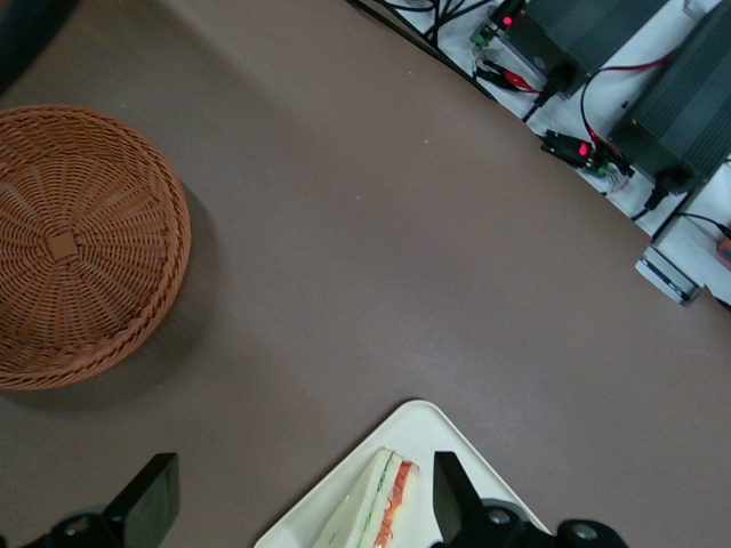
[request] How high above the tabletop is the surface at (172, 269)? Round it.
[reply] 6 centimeters
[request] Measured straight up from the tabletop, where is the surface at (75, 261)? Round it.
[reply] 2 centimeters
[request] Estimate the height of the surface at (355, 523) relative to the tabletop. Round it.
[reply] 6 centimeters
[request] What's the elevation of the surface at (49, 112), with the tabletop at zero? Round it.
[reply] 6 centimeters
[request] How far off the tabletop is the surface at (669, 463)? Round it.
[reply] 0 centimeters
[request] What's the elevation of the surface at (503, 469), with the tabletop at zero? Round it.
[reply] 0 centimeters
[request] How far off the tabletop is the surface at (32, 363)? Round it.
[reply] 4 centimeters
